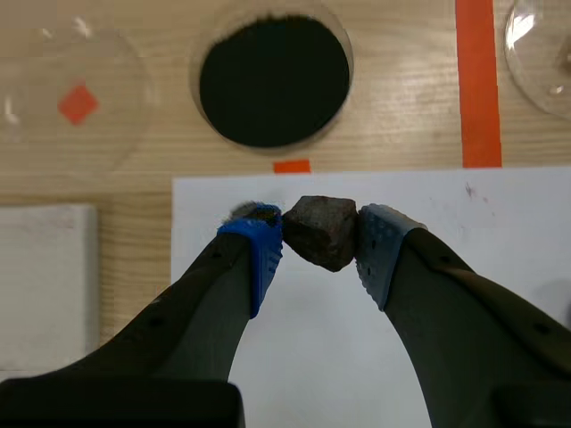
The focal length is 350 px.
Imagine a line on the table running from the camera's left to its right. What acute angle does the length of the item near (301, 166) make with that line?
0 degrees.
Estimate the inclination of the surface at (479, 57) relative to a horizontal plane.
0 degrees.
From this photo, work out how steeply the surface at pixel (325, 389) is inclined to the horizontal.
1 degree.
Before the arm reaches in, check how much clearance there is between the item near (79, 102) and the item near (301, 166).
111 millimeters.
